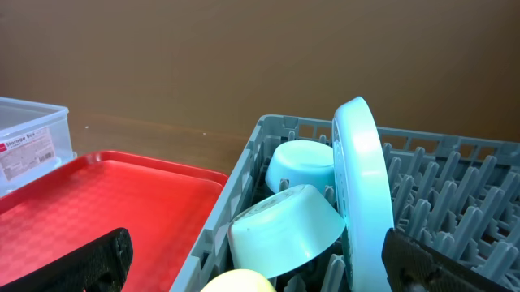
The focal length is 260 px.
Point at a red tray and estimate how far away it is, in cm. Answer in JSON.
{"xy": [116, 190], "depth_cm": 41.7}
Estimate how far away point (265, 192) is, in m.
0.403
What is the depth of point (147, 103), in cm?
68.2
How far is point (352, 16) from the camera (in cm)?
50.4
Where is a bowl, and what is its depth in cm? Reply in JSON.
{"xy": [289, 227], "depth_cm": 21.1}
